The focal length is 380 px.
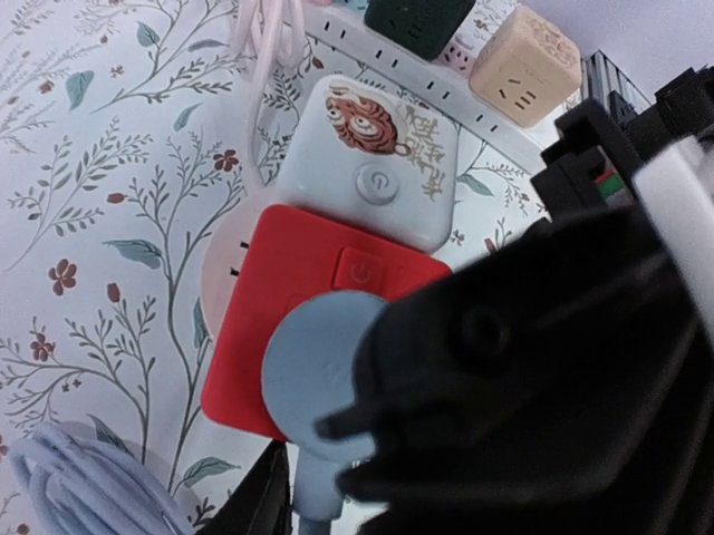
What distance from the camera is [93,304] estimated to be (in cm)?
14.8

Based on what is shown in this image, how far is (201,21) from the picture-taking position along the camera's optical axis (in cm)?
21.8

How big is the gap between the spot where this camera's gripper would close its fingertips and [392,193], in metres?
0.075

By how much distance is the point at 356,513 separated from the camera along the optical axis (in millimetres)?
158

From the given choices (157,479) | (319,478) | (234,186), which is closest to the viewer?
(319,478)

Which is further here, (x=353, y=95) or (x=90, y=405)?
(x=90, y=405)

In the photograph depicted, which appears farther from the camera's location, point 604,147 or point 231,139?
point 231,139

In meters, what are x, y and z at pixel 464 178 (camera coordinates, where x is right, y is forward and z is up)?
(0.075, 0.244, 0.056)

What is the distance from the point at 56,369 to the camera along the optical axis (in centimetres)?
13.3

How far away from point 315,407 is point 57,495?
0.139 meters

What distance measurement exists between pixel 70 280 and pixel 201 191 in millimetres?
81

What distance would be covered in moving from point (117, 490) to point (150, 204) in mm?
135

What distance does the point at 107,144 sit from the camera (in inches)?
6.78

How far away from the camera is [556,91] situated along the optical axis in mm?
203

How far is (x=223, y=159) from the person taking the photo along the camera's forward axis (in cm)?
19.2

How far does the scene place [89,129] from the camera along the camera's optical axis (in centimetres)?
17.1

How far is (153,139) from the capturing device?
18.2cm

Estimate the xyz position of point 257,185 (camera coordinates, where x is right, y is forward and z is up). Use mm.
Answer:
(-51, 194, 41)

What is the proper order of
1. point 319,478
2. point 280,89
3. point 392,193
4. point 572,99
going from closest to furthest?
point 319,478, point 392,193, point 280,89, point 572,99

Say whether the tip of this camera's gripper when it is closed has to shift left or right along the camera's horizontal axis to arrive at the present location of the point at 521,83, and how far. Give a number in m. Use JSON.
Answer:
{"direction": "right", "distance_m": 0.107}

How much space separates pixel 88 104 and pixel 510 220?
283 millimetres

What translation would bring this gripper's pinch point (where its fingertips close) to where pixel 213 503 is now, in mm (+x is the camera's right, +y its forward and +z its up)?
(-63, 47, -56)

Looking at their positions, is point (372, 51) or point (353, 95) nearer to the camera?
point (353, 95)

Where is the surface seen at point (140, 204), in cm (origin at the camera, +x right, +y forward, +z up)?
(-10.8, 17.0, 2.9)

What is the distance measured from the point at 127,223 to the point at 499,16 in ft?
1.417

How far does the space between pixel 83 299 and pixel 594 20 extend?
0.661 metres

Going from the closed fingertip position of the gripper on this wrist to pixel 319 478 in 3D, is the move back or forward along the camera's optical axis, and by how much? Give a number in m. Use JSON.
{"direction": "back", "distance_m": 0.023}
